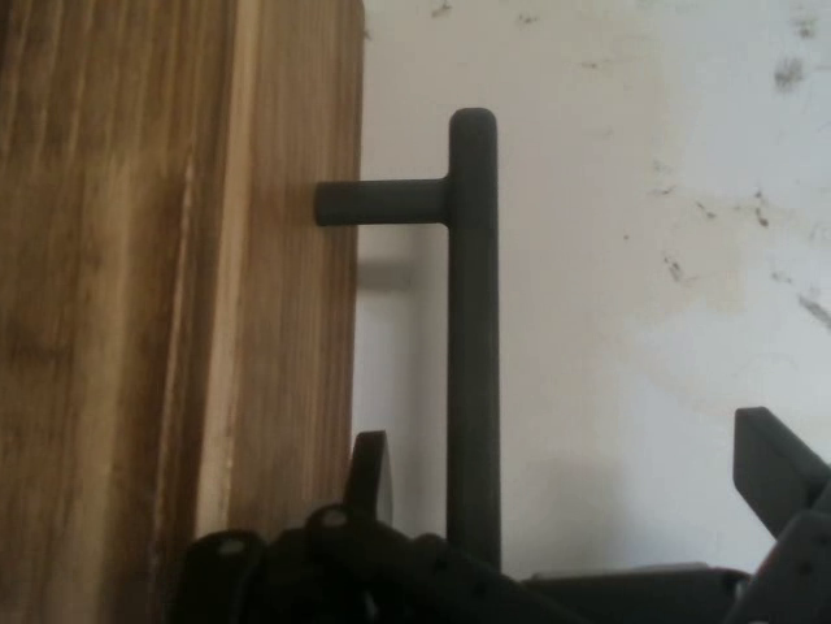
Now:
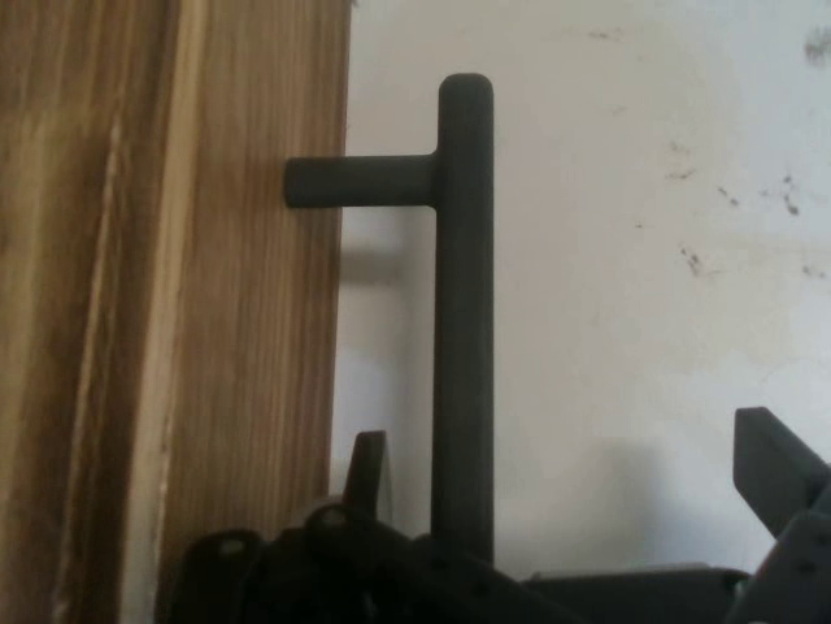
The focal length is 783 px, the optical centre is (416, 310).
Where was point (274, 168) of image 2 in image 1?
[307, 191]
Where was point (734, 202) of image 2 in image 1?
[710, 215]
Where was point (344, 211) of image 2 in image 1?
[362, 226]
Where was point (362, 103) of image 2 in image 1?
[376, 127]
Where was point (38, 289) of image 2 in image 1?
[128, 301]
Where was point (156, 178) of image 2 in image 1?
[220, 207]
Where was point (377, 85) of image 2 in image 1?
[388, 111]
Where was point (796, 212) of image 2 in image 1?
[766, 224]
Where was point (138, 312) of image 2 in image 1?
[208, 319]
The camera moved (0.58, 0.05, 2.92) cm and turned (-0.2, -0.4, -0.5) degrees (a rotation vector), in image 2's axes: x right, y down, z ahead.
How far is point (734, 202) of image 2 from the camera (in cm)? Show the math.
In image 1: (710, 215)
Lens distortion: small
Corrected for the turn = (710, 215) rotated by (0.2, 0.4, 0.5) degrees = (717, 215)
Parallax in x = 717 − 734 = -17 px
Pixels from centre = 717 − 416 = 301 px
Depth = (focal length × move right − pixels from centre × move ahead) ÷ parallax = (783 × 0.58 − 301 × 2.92) ÷ (-17) = (454.14 − 878.92) ÷ (-17) = -424.78 ÷ (-17) = 25.0 cm
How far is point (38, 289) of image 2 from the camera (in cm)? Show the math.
In image 1: (128, 301)
Lens distortion: small
Corrected for the turn = (128, 301) rotated by (0.2, 0.4, 0.5) degrees = (134, 296)
Parallax in x = 134 − 38 = 96 px
Pixels from centre = 134 − 416 = -282 px
Depth = (focal length × move right − pixels from centre × move ahead) ÷ parallax = (783 × 0.58 − (-282) × 2.92) ÷ 96 = (454.14 − (-823.44)) ÷ 96 = 1277.58 ÷ 96 = 13.3 cm
